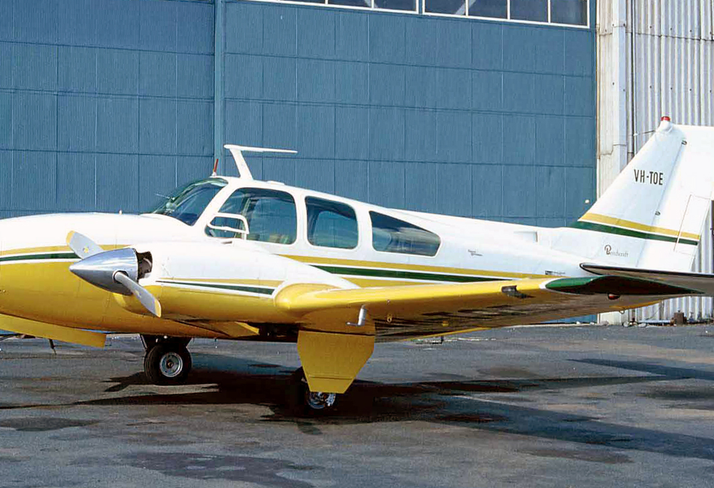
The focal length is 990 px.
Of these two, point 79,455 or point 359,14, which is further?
point 359,14

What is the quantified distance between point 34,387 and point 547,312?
6303mm

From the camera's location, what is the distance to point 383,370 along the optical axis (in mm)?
14557

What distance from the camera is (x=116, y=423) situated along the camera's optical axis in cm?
963

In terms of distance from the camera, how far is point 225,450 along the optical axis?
8.39 m

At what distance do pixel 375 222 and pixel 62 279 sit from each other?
11.5ft

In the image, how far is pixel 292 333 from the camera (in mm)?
10430

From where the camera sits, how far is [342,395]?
39.0 ft

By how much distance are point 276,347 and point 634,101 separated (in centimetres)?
1199

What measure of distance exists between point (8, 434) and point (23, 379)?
414 cm

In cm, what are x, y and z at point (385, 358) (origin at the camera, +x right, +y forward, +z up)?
(47, 1617, -187)

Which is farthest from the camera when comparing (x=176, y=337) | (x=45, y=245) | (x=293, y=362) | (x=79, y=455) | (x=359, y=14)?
(x=359, y=14)

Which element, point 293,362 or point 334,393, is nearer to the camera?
point 334,393

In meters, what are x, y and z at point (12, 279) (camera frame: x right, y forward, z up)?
(-3.36, 9.64, -0.34)

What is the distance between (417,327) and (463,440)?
1556 mm

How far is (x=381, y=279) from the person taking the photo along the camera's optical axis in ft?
36.7

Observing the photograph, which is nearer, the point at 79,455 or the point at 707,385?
the point at 79,455

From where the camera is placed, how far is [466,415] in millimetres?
10583

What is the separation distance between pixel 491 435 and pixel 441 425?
2.24 ft

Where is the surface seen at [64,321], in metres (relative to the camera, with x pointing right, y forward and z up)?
(-3.01, 10.18, -0.80)

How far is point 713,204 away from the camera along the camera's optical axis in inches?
970

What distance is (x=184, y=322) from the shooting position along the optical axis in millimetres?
9798

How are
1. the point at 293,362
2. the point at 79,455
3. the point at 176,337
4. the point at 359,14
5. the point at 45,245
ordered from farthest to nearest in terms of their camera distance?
the point at 359,14, the point at 293,362, the point at 176,337, the point at 45,245, the point at 79,455
